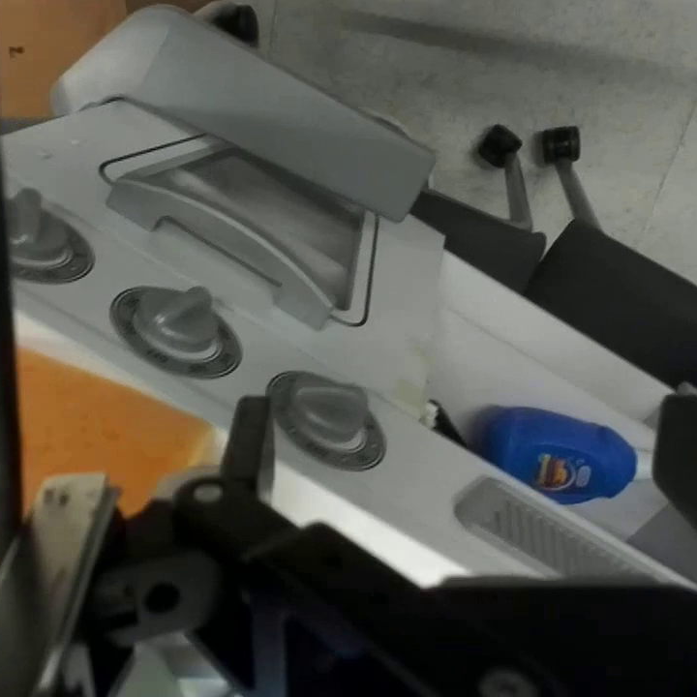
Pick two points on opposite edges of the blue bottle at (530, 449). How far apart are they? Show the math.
Physical span ~ 11.9 cm
Edge pixels: (471, 433), (633, 478)
Span in the image = sqrt((633 - 471)**2 + (478 - 433)**2) = 168 px
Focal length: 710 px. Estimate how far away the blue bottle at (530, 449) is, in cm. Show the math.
Distance = focal length * physical span / span in the image = 710 * 11.9 / 168 = 50.3 cm
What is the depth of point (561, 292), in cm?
67.7
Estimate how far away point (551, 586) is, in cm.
9.6
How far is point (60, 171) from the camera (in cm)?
36.6
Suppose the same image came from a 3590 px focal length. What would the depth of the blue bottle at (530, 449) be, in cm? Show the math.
Distance = focal length * physical span / span in the image = 3590 * 11.9 / 168 = 254.3 cm
